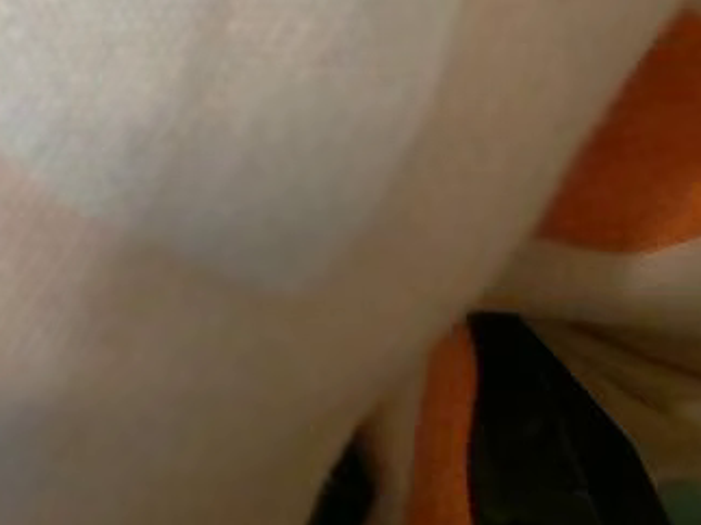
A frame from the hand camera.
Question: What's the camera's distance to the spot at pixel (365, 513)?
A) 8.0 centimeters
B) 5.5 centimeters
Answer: A)

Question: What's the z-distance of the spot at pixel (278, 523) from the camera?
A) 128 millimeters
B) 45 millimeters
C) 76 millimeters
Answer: C)

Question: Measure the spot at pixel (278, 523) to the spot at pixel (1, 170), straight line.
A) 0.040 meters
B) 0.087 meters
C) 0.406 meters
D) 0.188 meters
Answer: A)

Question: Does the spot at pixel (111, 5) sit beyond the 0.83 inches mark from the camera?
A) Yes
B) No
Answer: A)

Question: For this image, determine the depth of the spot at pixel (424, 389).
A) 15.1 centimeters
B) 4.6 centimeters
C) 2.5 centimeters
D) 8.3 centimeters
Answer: D)

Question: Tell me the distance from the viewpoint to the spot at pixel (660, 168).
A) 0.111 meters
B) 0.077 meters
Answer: B)

